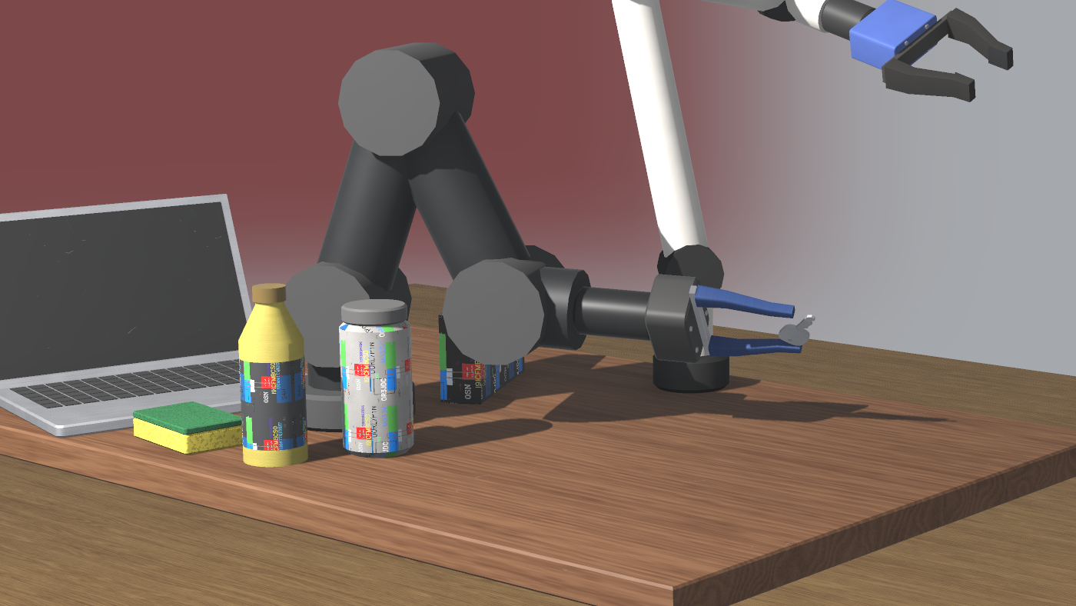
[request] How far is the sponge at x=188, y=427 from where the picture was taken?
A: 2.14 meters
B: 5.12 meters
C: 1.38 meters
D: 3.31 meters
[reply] A
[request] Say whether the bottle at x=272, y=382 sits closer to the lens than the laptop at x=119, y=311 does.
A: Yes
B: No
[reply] A
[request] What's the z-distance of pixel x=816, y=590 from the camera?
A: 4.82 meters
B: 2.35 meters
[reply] A
